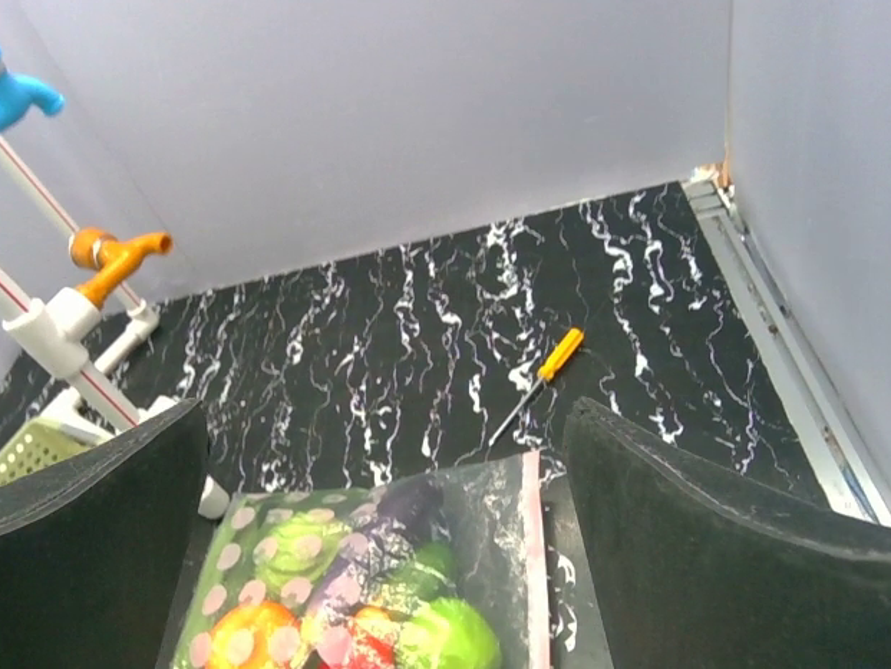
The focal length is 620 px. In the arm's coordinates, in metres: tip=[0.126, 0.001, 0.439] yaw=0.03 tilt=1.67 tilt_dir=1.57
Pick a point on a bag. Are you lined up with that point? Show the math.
Bag: at (386, 569)
Where the gripper would land if lowered vertically: below the image
Offset right in the image ≈ -0.123 m
Offset up in the image ≈ 0.131 m
Image right, in the arm's axes = (cos(yaw), sin(yaw)) = (cos(0.03), sin(0.03)) = (1.000, 0.030)
Image up, in the arm's axes = (-sin(yaw), cos(yaw)) = (-0.030, 1.000)
Move = offset right · image right + offset up · image up = -0.123 · (1.000, 0.030) + 0.131 · (-0.030, 1.000) = (-0.127, 0.127) m
New position = tip + move = (0.126, 0.001) + (-0.127, 0.127) = (-0.001, 0.128) m
Distance to move = √((-0.127)² + 0.127²) = 0.180 m
Lined up (within 0.02 m)? 0.180 ≥ 0.02, so no
